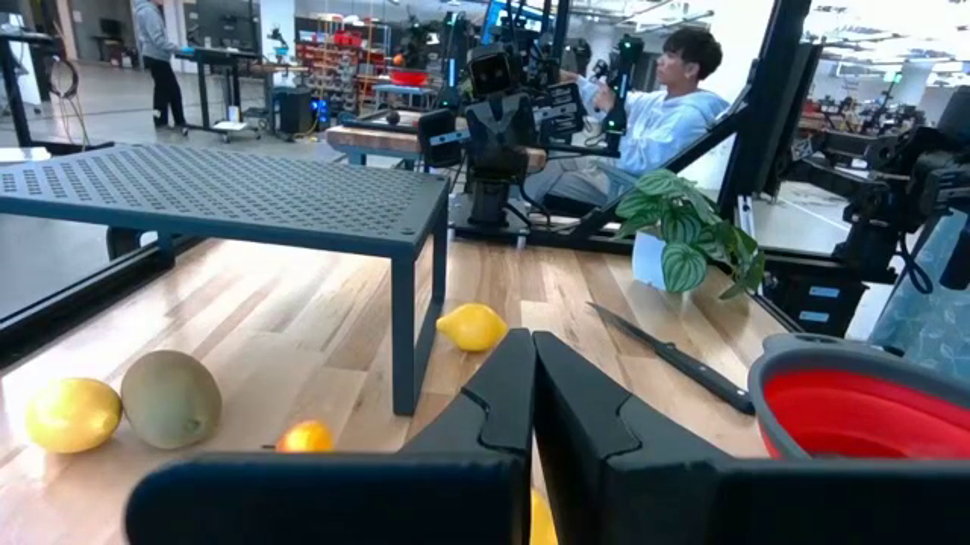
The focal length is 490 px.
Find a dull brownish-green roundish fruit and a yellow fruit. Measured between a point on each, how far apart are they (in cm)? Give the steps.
Dull brownish-green roundish fruit: at (170, 388), depth ≈ 33.3 cm
Yellow fruit: at (76, 407), depth ≈ 31.3 cm
Gap across the image ≈ 4.9 cm
Depth gap = 33.3 - 31.3 = 2.0 cm
Distance = √(gap across the image² + depth gap²) = √(4.9² + 2.0²) = 5.3 cm
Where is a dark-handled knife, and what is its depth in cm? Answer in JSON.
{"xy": [732, 394], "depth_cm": 45.7}
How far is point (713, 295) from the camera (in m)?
0.72
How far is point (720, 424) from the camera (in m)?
0.42
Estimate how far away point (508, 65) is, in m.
0.57
